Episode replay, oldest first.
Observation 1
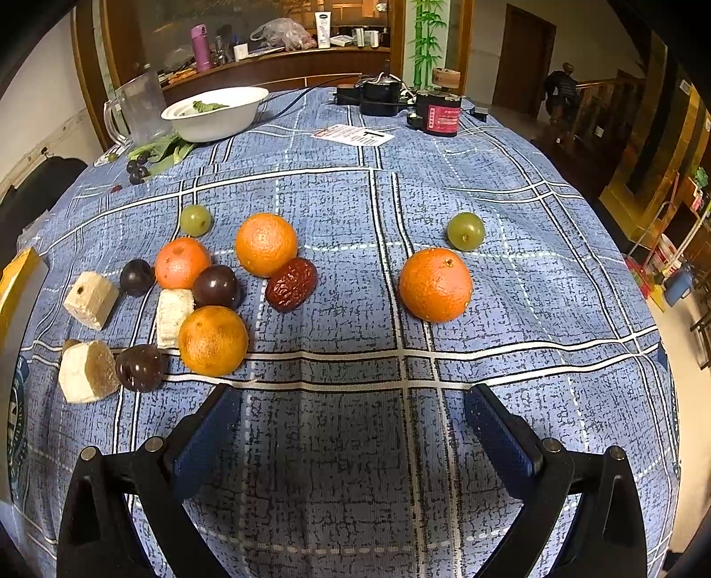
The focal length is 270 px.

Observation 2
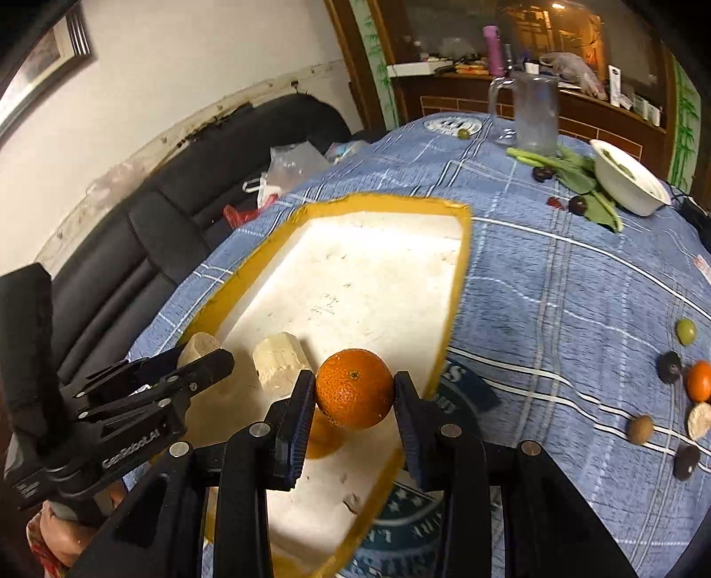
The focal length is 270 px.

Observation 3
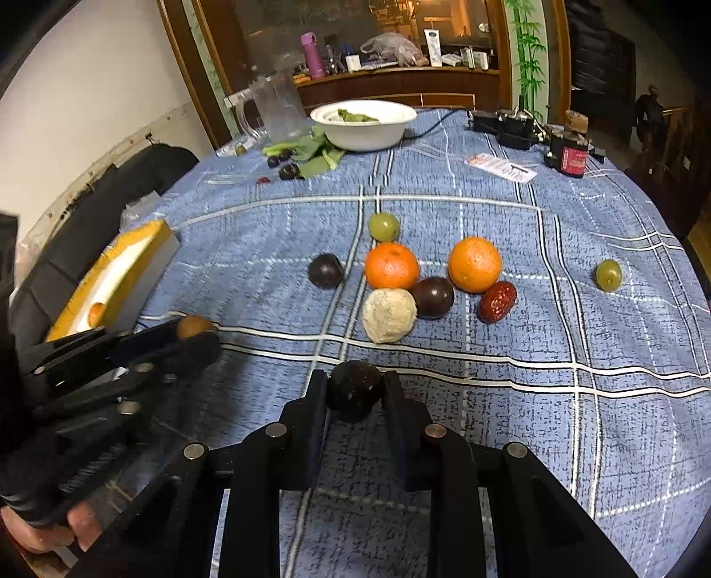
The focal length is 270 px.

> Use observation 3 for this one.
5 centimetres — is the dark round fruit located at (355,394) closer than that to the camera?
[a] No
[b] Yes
[a]
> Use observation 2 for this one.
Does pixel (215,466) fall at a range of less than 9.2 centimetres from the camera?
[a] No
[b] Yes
[b]
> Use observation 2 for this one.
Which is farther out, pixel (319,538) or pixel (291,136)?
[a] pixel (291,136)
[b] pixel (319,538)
[a]
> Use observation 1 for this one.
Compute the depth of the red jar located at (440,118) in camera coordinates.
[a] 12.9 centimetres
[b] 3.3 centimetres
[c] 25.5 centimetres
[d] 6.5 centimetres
[c]
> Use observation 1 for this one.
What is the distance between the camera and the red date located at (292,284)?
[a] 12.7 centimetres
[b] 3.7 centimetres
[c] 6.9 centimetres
[a]
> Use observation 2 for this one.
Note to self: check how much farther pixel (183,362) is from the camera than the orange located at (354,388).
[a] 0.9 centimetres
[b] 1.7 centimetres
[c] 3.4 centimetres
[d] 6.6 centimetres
[d]
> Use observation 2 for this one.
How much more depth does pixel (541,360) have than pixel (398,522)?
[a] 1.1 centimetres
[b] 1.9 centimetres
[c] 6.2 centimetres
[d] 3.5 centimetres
[d]
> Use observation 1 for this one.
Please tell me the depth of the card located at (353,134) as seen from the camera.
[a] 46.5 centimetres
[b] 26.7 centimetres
[b]
